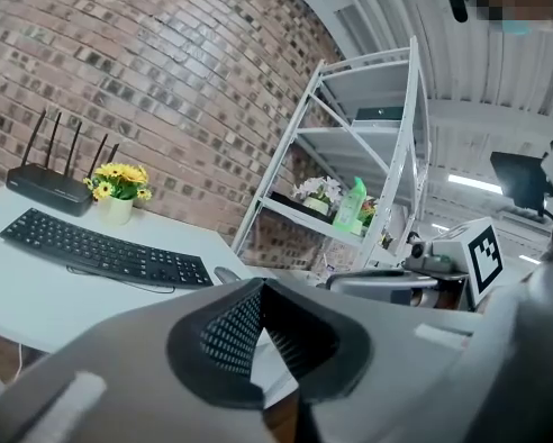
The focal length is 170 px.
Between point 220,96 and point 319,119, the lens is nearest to point 220,96.
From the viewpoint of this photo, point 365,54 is 112.0 cm away.
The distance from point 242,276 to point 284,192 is 63.3 cm.
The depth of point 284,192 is 104.2 cm.
